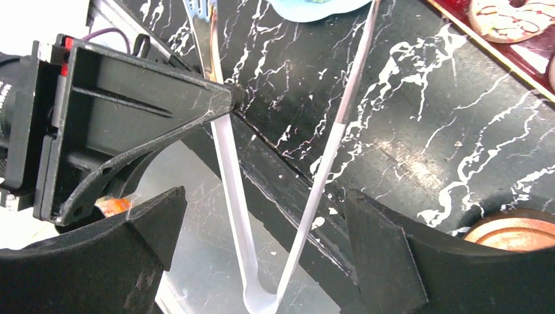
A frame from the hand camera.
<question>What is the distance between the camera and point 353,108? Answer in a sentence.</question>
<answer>The distance from the camera to point 353,108 is 14.4 in.</answer>
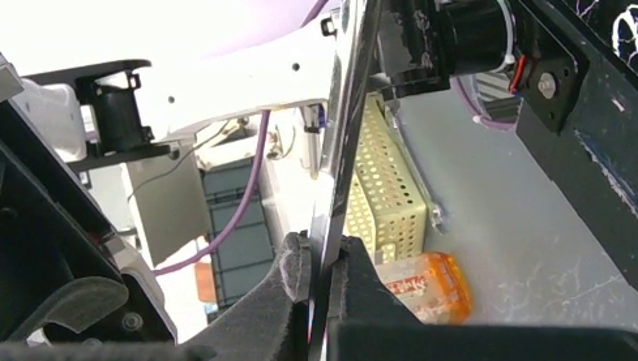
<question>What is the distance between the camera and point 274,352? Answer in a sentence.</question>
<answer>The distance from the camera to point 274,352 is 2.8 in.</answer>
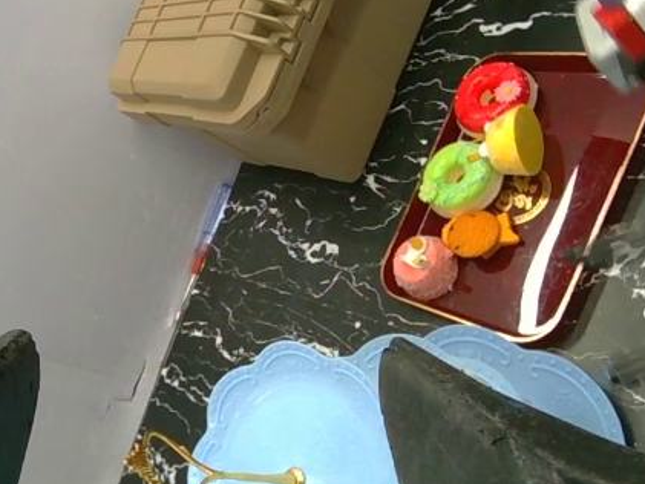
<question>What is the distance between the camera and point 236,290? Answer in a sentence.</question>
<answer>The distance from the camera to point 236,290 is 30.0 in.</answer>
